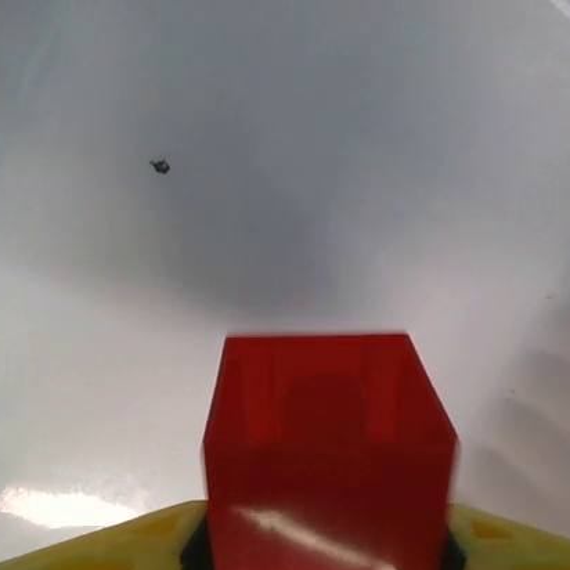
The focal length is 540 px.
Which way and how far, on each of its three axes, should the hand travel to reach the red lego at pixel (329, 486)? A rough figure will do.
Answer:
0 centimeters right, 2 centimeters up, 1 centimeter back.
